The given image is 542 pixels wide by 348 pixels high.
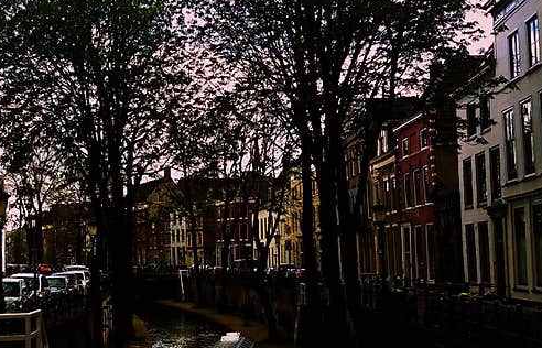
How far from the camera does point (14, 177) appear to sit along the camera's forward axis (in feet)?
119

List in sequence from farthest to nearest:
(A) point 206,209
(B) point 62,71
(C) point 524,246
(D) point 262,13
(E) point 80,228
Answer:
(E) point 80,228, (A) point 206,209, (C) point 524,246, (B) point 62,71, (D) point 262,13

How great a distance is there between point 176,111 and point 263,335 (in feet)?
47.9

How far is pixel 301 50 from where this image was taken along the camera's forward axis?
18.3 meters

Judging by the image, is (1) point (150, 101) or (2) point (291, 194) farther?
(2) point (291, 194)

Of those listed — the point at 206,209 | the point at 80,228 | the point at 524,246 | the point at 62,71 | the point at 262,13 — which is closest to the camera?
the point at 262,13

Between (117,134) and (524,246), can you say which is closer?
(117,134)

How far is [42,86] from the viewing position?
862 inches

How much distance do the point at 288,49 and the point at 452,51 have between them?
13.6 feet

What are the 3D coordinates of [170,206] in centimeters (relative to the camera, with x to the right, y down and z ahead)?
(-602, 193, 4205)

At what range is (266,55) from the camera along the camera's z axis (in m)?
19.9

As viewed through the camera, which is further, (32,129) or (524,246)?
(524,246)

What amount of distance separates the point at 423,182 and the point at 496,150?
12.5m

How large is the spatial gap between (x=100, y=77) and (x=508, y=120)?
67.9 ft

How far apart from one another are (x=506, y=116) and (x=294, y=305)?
13520 mm

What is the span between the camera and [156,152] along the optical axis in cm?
2641

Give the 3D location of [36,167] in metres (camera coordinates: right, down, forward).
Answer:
(-9.85, -0.28, 29.14)

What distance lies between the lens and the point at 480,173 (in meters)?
39.5

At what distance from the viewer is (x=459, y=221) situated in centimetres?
4294

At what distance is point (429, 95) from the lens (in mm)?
18649

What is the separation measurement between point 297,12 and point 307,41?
0.79m

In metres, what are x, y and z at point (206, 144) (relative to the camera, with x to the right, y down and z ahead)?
(-2.66, -1.19, 29.15)

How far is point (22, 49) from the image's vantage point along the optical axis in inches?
839
